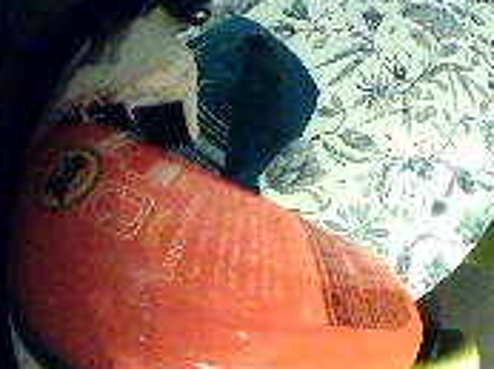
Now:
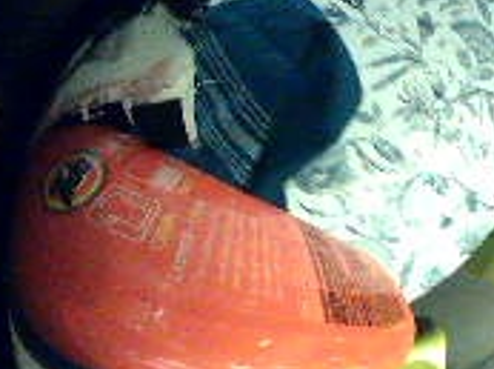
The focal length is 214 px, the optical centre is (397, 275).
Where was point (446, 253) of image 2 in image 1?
[447, 243]
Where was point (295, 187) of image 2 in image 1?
[267, 188]
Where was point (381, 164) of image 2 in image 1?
[352, 154]
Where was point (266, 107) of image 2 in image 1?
[219, 114]
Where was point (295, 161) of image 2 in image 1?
[259, 163]
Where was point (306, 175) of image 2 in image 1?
[275, 176]
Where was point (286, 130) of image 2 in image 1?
[242, 134]
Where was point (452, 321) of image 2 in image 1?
[482, 327]
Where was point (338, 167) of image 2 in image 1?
[306, 163]
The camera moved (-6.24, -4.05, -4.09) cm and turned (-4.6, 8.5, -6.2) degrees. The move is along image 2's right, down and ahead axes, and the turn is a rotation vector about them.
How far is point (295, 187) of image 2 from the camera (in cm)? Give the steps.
Match in image 1: (267, 188)
Lens distortion: too large to triangulate
Estimated depth ≈ 26.2 cm
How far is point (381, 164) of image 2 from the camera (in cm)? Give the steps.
Match in image 1: (352, 154)
Lens distortion: too large to triangulate
Estimated depth ≈ 29.8 cm
